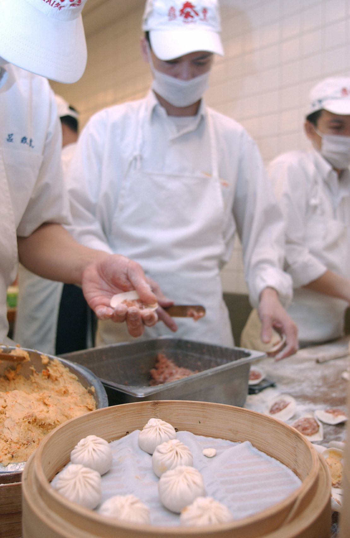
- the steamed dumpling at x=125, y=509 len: 5 cm.
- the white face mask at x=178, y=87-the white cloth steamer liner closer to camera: The white cloth steamer liner.
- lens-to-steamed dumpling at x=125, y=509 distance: 54 cm.
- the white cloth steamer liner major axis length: 25 cm.
